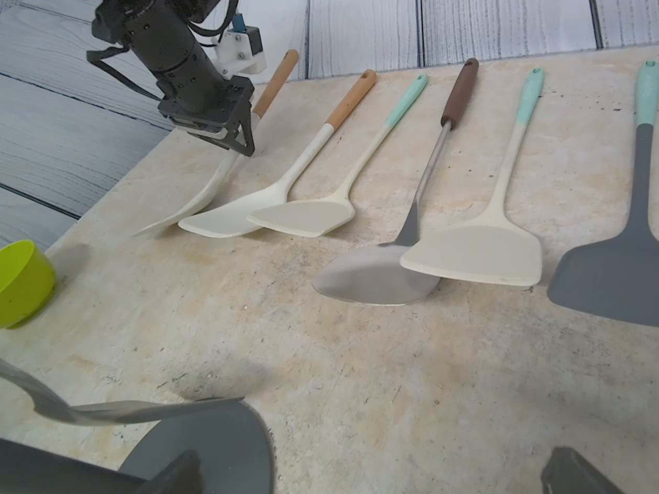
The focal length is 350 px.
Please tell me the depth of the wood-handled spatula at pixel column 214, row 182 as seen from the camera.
0.487 m
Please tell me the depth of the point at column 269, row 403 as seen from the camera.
0.271 m
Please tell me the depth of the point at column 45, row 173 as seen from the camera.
0.638 m
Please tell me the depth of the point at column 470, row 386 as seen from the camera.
0.213 m
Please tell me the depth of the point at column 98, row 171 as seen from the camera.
0.685 m
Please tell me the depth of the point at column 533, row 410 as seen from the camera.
0.190 m
